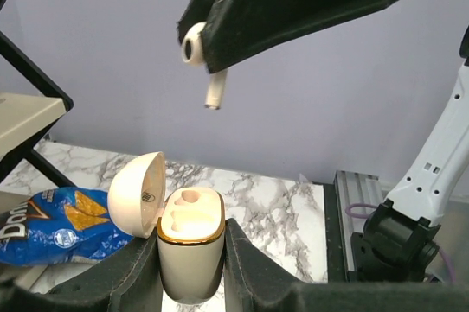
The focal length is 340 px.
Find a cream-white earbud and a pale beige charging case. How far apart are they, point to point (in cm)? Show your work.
Cream-white earbud: pixel (192, 45), depth ≈ 11.9 cm
Pale beige charging case: pixel (190, 223), depth ≈ 11.4 cm
Offset across the image ≈ 6.2 cm
Depth offset = 11.9 - 11.4 = 0.5 cm
Straight-line distance = √(offset across the image² + depth offset²) = √(6.2² + 0.5²) = 6.2 cm
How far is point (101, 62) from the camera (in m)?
0.753
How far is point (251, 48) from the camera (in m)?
0.122
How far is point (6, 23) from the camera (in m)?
0.726
